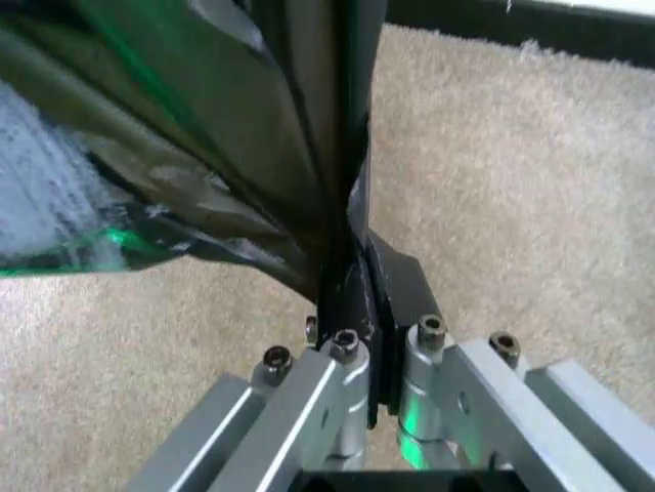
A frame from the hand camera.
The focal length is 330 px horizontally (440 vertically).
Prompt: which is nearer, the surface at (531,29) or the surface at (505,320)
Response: The surface at (505,320).

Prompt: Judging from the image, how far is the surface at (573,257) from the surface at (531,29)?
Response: 9.8 in.

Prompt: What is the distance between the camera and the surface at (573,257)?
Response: 15.0 in.

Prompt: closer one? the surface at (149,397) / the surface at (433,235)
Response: The surface at (149,397).

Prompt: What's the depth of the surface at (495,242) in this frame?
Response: 15.4 in.

